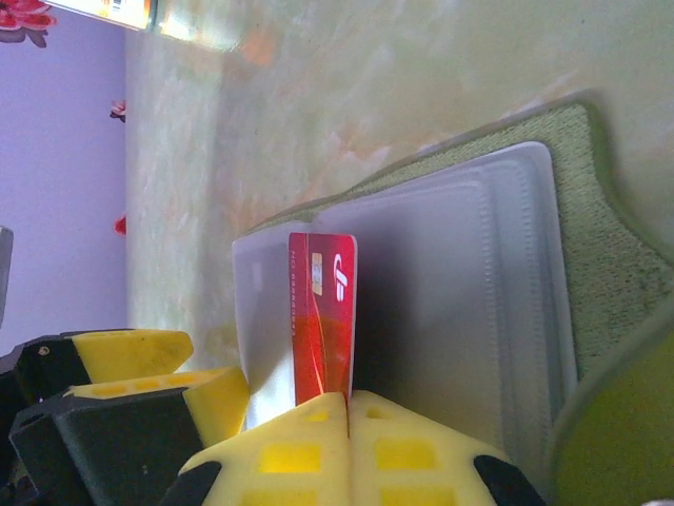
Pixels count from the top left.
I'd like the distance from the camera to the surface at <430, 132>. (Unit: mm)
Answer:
98 millimeters.
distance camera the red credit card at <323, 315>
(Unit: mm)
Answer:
104 millimeters.
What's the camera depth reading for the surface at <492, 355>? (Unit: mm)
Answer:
82 millimeters.
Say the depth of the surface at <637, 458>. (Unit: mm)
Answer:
62 millimeters.
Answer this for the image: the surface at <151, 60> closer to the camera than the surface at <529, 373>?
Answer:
No.
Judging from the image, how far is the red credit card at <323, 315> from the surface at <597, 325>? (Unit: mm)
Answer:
60 millimeters.
